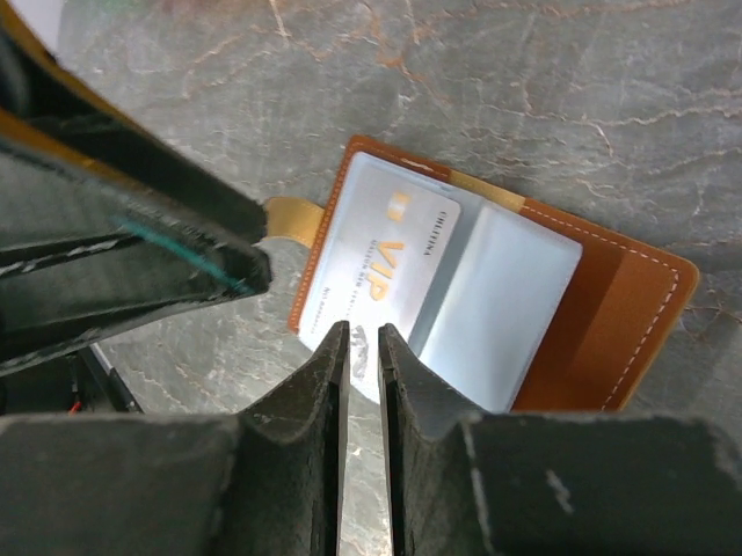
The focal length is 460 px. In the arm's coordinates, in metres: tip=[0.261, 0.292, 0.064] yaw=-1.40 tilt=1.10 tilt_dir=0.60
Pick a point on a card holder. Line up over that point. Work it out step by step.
Card holder: pixel (630, 290)
Where the gripper would land: (423, 328)
Offset right in the image ≈ 0.070 m
Offset up in the image ≈ 0.013 m
Image right, in the arm's axes = (cos(yaw), sin(yaw)) = (cos(-1.40), sin(-1.40)) = (0.170, -0.985)
Image up, in the arm's axes = (-sin(yaw), cos(yaw)) = (0.985, 0.170)
Move = offset right · image right + offset up · image up = 0.070 · (0.170, -0.985) + 0.013 · (0.985, 0.170) = (0.025, -0.067) m
Target = tip + move = (0.261, 0.292) + (0.025, -0.067) = (0.286, 0.225) m
Length of the move = √(0.025² + (-0.067)²) = 0.072 m
Lined up before the move (within 0.02 m)? 0.072 ≥ 0.02, so no
